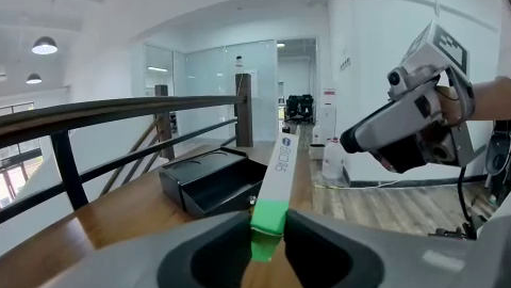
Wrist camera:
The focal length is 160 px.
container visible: Y
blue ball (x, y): can't see any blue ball
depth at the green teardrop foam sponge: no green teardrop foam sponge in this image
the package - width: 21 mm
